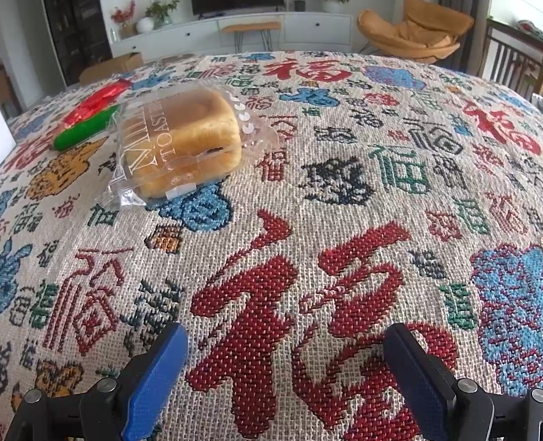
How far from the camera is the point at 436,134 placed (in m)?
0.229

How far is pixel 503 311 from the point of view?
0.108m

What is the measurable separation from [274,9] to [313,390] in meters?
2.913

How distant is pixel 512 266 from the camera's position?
0.415 feet

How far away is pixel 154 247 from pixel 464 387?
15.8 cm

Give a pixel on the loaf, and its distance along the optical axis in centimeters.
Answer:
(189,138), 15.8 centimeters

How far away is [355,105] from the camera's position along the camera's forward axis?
0.866ft

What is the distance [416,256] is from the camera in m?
0.138

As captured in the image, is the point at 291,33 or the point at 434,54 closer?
the point at 434,54

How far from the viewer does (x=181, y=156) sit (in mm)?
161

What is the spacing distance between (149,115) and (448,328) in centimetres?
20.9

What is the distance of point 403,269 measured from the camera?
133mm

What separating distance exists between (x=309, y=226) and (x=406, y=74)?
0.362 metres

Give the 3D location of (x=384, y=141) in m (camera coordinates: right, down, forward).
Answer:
(0.093, -0.068, 0.219)

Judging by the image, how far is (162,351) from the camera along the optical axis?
0.087 metres

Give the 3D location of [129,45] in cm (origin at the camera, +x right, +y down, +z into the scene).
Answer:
(-144.9, -183.0, 226.6)

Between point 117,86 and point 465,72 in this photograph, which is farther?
point 465,72

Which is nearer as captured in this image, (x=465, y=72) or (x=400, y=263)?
(x=400, y=263)
